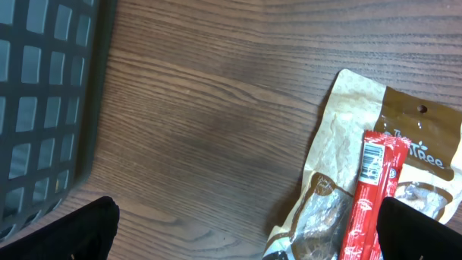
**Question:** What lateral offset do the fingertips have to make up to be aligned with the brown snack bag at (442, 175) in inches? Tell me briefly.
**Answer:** Something like 7 in to the right.

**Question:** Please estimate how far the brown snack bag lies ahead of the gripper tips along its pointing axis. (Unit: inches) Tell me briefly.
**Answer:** Around 4 in forward.

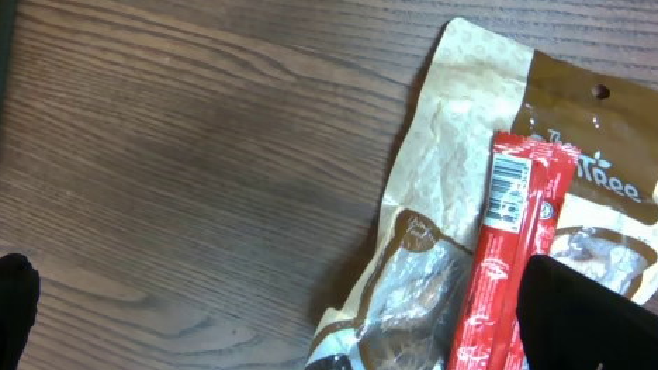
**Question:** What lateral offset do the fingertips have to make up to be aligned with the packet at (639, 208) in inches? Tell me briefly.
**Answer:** Something like 7 in to the right.

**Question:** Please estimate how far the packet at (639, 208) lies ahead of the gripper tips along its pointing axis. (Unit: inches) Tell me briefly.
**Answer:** Around 4 in forward.

